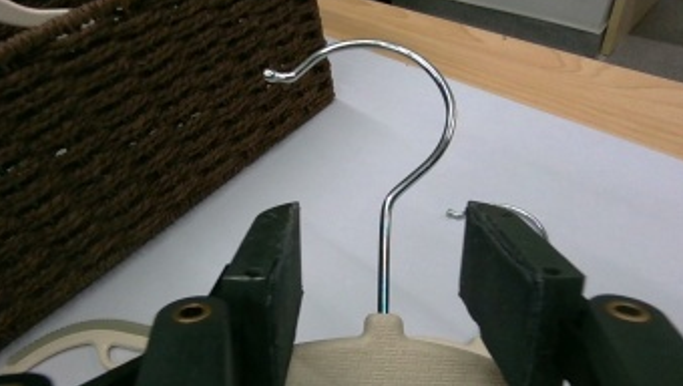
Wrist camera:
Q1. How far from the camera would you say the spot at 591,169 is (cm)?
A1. 23.4 cm

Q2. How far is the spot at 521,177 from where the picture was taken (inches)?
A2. 9.4 in

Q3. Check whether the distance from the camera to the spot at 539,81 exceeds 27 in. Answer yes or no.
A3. no

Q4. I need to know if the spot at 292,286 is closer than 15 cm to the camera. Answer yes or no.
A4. yes

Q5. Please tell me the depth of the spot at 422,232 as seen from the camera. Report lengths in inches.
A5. 8.9 in

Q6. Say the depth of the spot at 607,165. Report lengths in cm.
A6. 23.4 cm

